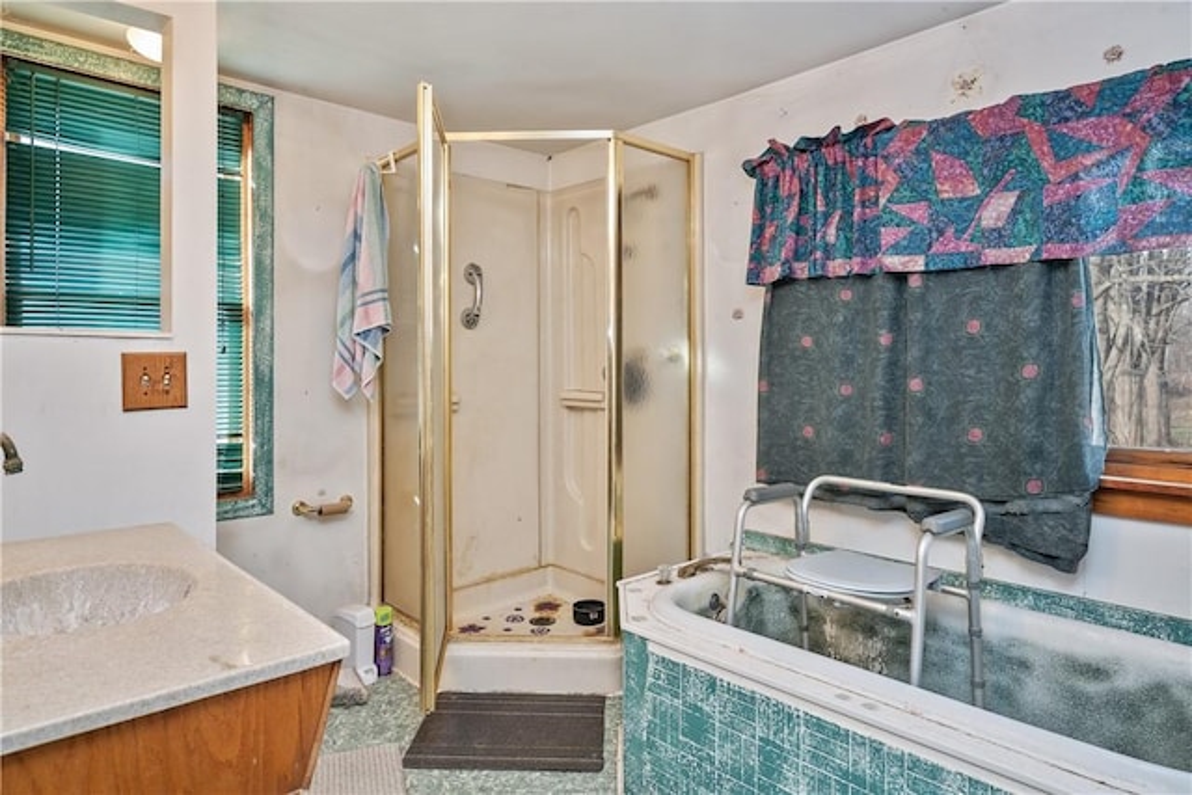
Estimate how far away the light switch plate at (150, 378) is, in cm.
164.6
